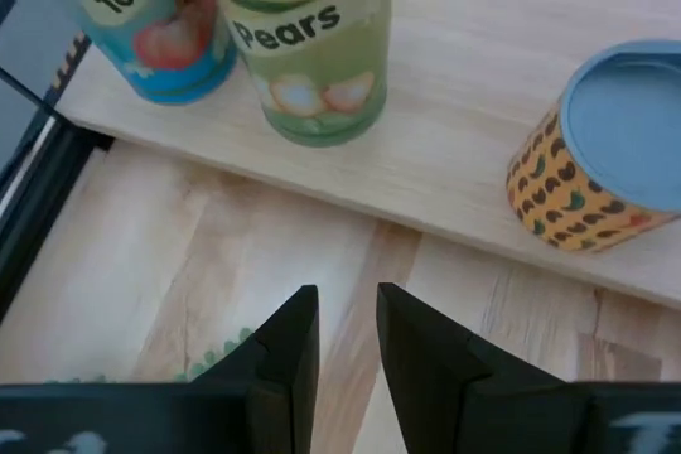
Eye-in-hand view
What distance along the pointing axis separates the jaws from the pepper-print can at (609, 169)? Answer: 40 mm
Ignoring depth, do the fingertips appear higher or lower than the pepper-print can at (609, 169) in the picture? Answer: Lower
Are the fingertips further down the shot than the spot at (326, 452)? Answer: No
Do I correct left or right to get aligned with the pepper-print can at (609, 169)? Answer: Right
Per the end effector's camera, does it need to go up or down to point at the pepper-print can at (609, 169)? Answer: Up
